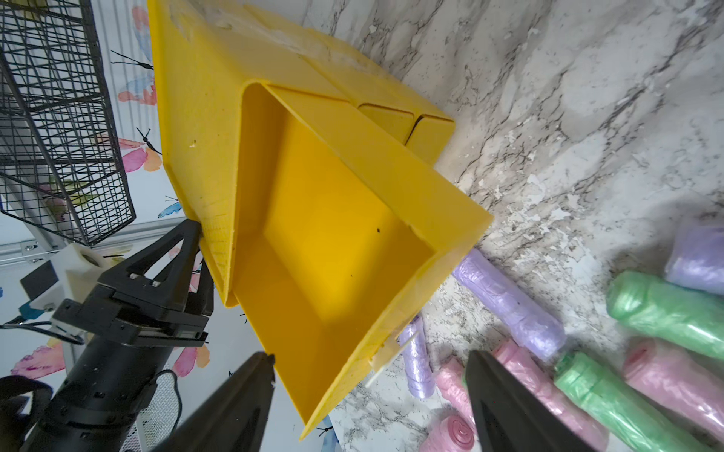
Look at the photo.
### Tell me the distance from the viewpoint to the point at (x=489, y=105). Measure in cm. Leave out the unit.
25.2

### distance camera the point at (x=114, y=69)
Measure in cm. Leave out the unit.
36.2

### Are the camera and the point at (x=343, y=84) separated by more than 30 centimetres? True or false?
False.

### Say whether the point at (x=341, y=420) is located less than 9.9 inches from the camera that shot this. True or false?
False.

